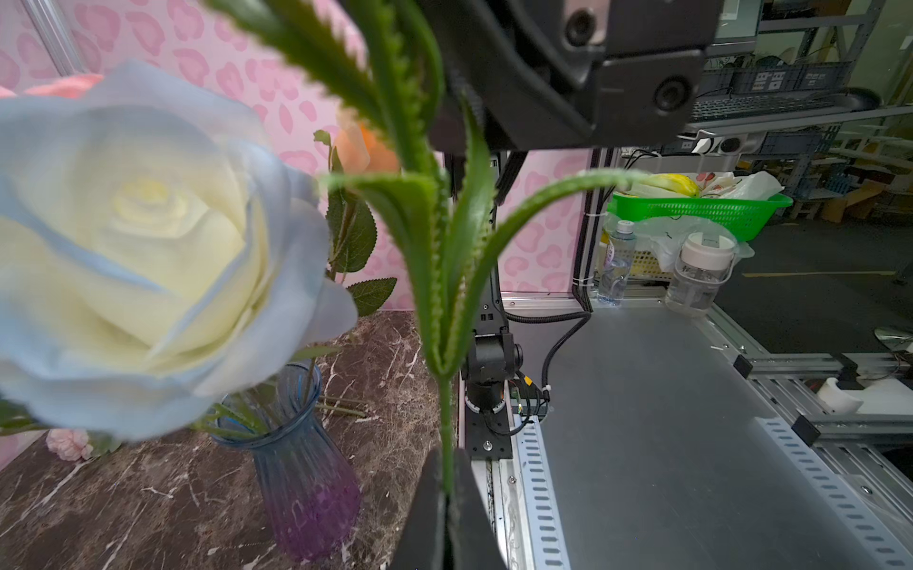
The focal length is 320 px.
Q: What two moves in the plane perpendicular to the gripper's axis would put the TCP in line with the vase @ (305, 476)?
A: 5.8 in to the left, 9.1 in down.
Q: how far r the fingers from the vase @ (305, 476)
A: 12.3 in.
